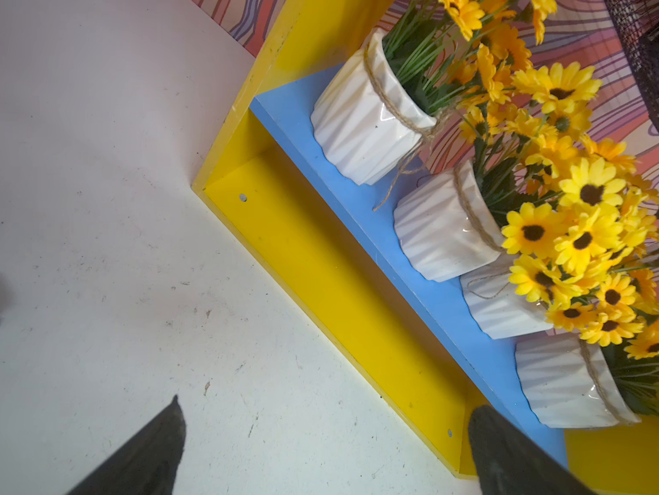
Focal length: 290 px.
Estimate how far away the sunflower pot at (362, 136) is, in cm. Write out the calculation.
Physical size ≈ 8.2 cm
Opposite edges: (336, 74), (409, 150)
Size in pixels = √((409 - 336)² + (150 - 74)²) = 105 px
Depth = focal length · physical size / size in pixels = 290 · 8.2 / 105 = 22.6 cm
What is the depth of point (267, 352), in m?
0.306
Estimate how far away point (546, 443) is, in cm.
32.9
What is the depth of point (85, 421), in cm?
20.4
